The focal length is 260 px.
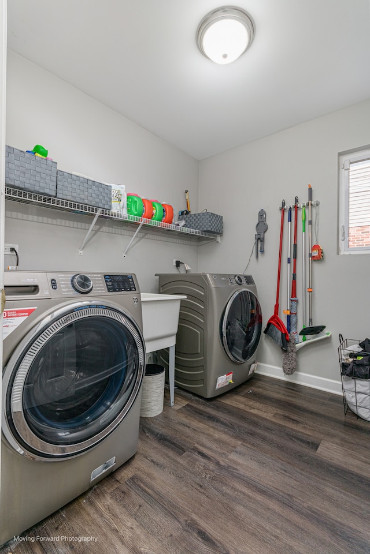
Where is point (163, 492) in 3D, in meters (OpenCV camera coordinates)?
(-0.10, 0.98, 1.19)

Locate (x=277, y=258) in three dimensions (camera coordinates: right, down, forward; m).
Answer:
(0.91, -0.18, 2.59)

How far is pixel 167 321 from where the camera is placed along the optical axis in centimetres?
186

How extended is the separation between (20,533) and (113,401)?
52cm

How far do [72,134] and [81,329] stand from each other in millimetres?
1627

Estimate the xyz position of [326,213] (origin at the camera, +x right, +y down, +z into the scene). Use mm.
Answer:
(1241, -556, 2305)

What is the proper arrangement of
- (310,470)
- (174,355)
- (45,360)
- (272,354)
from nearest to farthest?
(45,360) → (310,470) → (174,355) → (272,354)

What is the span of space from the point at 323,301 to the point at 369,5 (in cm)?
191

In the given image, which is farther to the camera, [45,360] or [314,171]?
[314,171]

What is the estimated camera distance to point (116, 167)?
228 cm

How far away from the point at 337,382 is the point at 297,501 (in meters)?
1.33

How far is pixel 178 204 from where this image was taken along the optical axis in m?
2.91

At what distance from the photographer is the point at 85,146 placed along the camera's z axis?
6.77 ft

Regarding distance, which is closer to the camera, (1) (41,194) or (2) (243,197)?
(1) (41,194)

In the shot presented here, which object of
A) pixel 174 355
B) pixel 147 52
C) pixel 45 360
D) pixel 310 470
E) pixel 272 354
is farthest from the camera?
pixel 272 354

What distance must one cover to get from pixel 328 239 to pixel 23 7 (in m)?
2.56

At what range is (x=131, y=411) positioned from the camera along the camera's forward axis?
1295 millimetres

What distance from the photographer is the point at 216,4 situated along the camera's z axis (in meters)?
1.37

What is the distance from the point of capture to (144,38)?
5.23 ft

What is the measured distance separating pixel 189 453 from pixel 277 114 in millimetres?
2680

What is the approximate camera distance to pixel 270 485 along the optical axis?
124cm

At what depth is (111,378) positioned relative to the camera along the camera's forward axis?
1.22 m

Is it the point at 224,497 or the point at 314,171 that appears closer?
the point at 224,497
